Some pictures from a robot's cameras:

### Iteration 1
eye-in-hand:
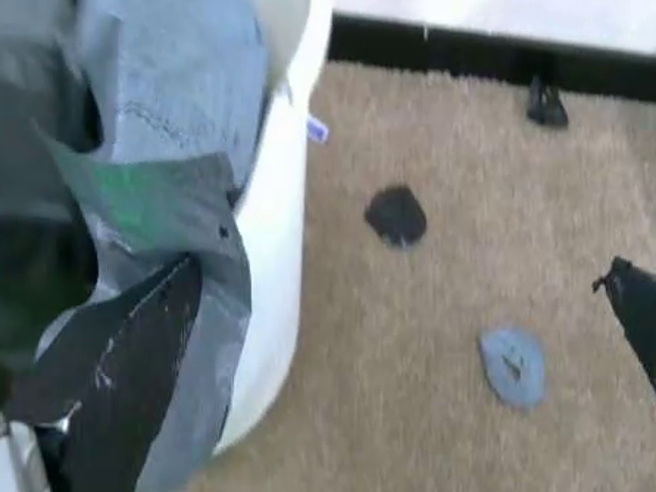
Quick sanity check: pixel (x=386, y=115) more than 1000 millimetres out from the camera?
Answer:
No
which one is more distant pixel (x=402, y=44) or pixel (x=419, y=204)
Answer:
Pixel (x=402, y=44)
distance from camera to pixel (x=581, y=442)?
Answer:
About 418 millimetres
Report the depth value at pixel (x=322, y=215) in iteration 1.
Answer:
About 524 millimetres

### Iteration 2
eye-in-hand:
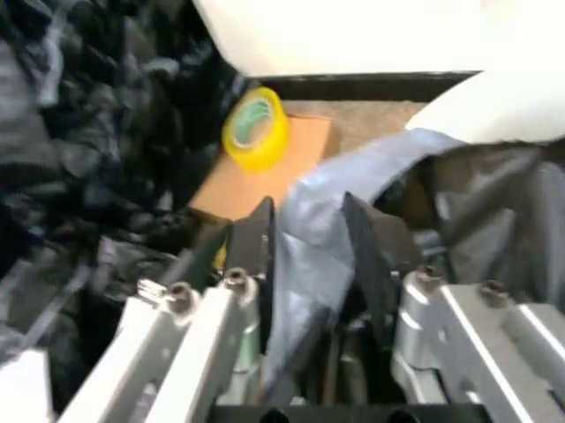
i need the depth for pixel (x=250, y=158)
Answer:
About 523 millimetres
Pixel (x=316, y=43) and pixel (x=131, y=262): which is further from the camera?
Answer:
Pixel (x=316, y=43)
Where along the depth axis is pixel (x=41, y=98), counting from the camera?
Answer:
About 471 millimetres

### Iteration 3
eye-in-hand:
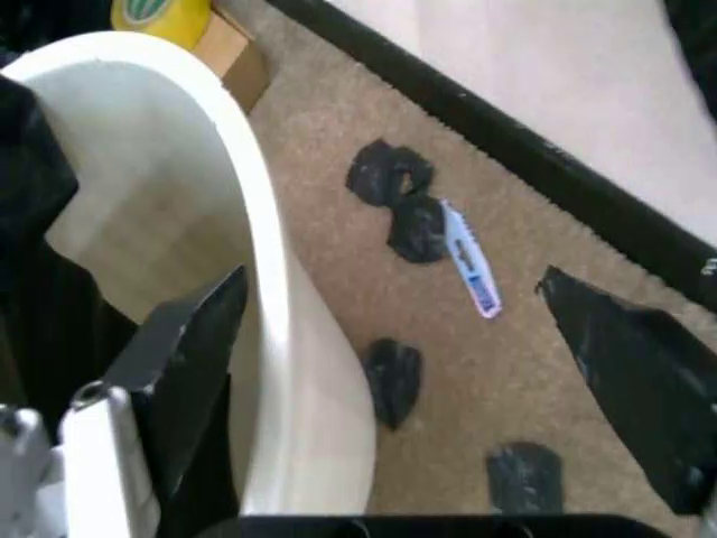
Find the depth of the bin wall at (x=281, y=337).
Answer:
About 105 millimetres
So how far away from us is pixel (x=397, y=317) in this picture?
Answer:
About 375 millimetres
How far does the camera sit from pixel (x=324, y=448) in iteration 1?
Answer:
About 409 millimetres
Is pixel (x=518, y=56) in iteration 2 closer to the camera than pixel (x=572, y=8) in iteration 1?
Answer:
Yes
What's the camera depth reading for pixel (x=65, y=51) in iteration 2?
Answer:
About 467 millimetres
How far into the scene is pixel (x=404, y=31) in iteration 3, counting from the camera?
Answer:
About 382 millimetres
